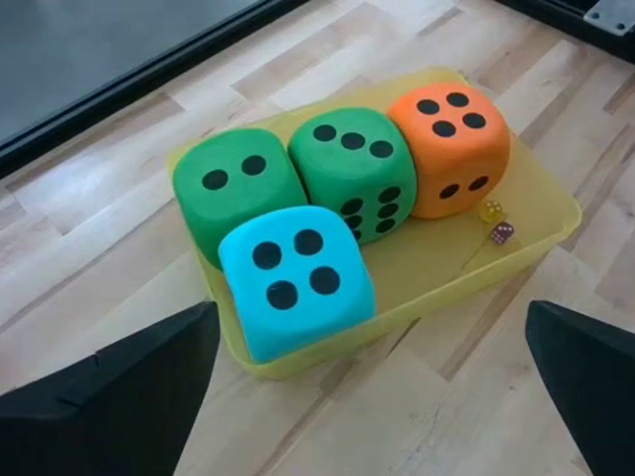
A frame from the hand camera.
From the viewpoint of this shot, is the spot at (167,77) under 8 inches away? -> No
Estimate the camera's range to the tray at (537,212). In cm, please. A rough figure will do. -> Around 36 centimetres
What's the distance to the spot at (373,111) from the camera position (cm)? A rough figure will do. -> Around 32 centimetres
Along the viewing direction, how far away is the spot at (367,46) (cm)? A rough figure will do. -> Around 49 centimetres
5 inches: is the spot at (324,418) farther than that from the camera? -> Yes
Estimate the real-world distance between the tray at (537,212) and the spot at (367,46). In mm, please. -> Around 271 millimetres
